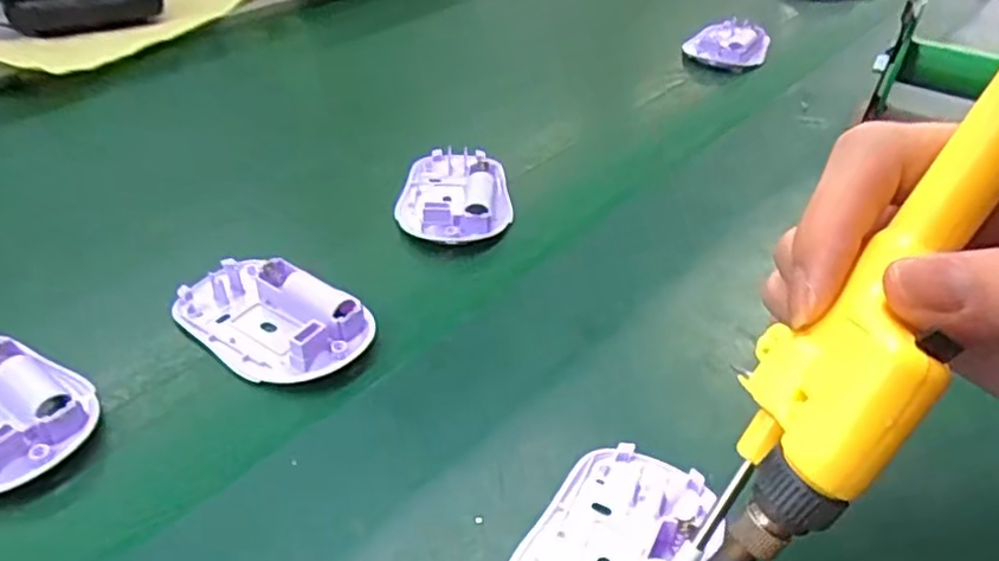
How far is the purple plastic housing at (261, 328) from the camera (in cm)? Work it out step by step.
Edge pixels: (184, 284), (343, 368)
Physical span ≈ 7.9 cm
Span in pixels = √((343 − 184)² + (368 − 284)²) = 180 px
Focal length ≈ 740 px
Distance = focal length × physical span ÷ span in pixels = 740 × 7.9 ÷ 180 = 32.5 cm
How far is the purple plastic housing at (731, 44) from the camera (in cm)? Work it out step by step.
Edge pixels: (683, 43), (767, 54)
Physical span ≈ 7.0 cm
Span in pixels = √((767 − 683)² + (54 − 43)²) = 85 px
Distance = focal length × physical span ÷ span in pixels = 740 × 7.0 ÷ 85 = 60.9 cm
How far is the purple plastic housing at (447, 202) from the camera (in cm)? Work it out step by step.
Edge pixels: (393, 209), (513, 209)
Physical span ≈ 6.8 cm
Span in pixels = 513 − 393 = 120 px
Distance = focal length × physical span ÷ span in pixels = 740 × 6.8 ÷ 120 = 41.9 cm
